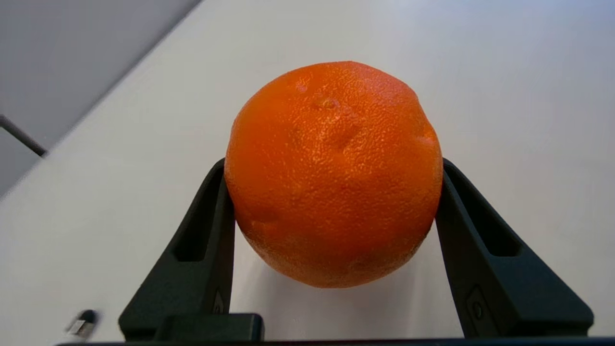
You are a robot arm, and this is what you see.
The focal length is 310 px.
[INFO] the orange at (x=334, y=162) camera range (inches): 3.0
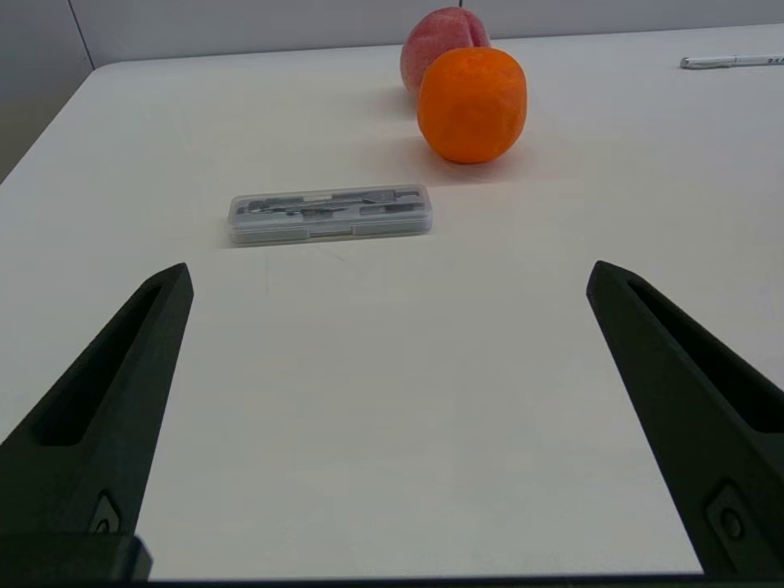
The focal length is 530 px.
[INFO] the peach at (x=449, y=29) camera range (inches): 16.0
